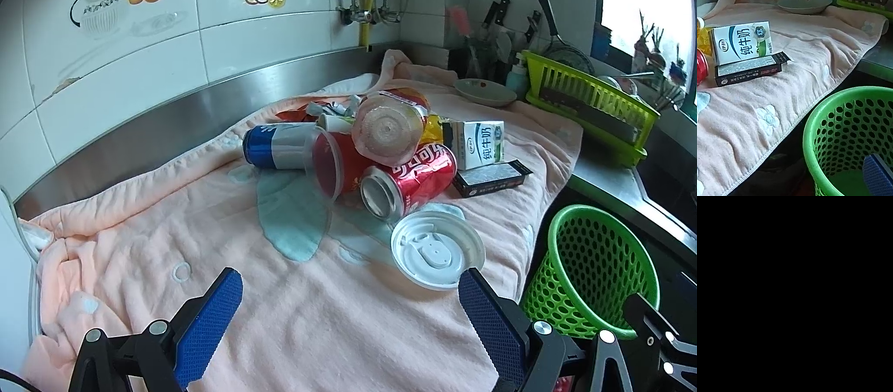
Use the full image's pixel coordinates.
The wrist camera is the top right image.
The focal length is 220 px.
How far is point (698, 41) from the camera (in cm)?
38.4
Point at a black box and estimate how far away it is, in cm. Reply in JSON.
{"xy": [751, 68], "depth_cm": 35.1}
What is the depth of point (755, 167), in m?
0.278
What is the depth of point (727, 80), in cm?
34.7
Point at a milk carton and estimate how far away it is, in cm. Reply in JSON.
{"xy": [742, 43], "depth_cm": 37.0}
